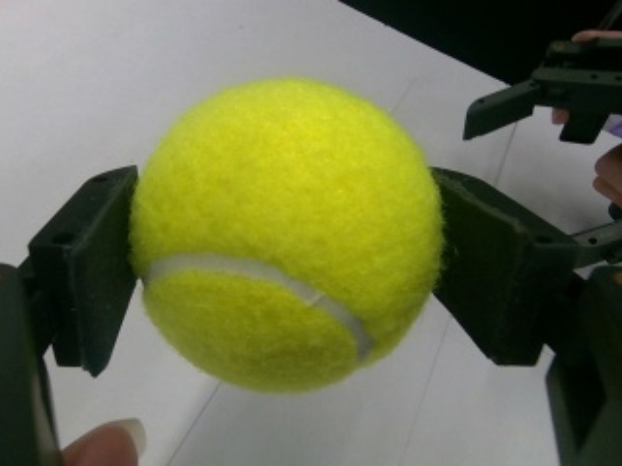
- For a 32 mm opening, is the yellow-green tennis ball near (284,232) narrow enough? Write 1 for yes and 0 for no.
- 0
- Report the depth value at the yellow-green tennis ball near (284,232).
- ~5.9 cm
